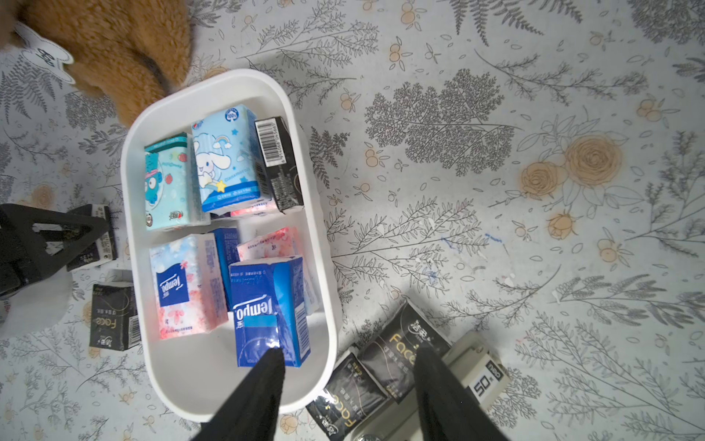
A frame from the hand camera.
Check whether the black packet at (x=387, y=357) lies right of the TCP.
Yes.
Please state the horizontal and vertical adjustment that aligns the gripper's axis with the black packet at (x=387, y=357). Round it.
Aligning the claw with the black packet at (x=387, y=357) in the tool frame takes 3 cm right and 9 cm down.
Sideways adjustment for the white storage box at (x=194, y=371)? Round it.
14 cm left.
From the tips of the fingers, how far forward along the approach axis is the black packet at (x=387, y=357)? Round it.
Approx. 7 cm.
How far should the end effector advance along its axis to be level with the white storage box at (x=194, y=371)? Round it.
The white storage box at (x=194, y=371) is 7 cm ahead.
